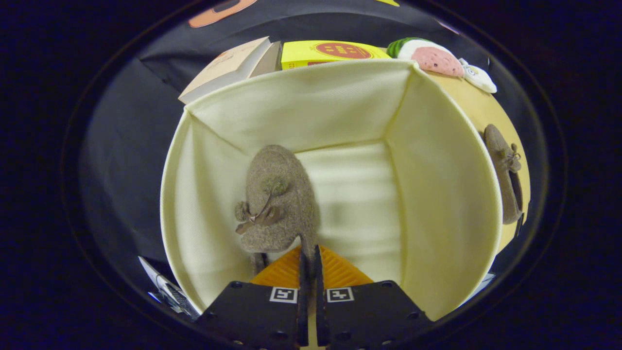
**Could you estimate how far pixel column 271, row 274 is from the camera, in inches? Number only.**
3

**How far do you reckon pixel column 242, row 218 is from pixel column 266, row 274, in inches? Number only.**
3

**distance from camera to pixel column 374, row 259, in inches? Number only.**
6

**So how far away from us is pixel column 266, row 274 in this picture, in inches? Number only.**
3

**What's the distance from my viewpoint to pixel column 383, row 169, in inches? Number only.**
8

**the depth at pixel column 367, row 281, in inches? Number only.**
3

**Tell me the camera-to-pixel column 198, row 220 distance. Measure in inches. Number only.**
4

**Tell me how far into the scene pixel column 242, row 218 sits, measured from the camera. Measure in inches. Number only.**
6

